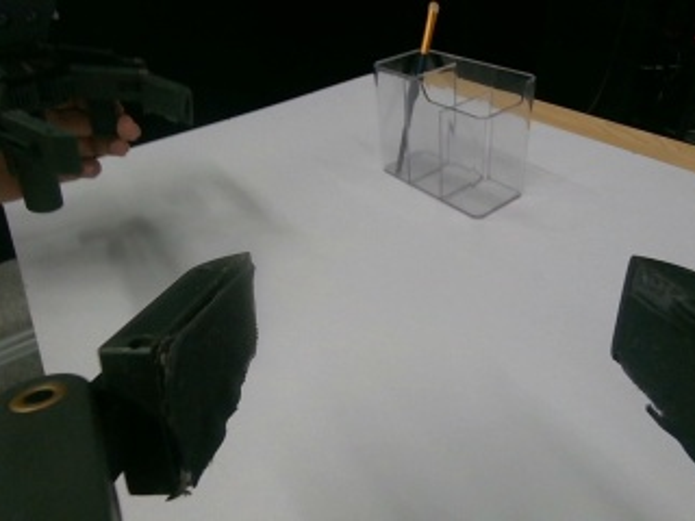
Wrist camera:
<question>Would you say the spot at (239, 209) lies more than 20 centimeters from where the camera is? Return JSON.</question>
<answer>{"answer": true}</answer>
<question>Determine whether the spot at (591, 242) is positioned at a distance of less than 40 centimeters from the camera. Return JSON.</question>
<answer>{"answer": true}</answer>
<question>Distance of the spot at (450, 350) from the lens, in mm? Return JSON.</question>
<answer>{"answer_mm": 276}</answer>
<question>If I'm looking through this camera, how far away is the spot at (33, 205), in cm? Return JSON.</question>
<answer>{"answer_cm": 36.4}</answer>
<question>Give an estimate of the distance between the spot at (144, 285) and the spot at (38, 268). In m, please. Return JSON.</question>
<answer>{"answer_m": 0.105}</answer>
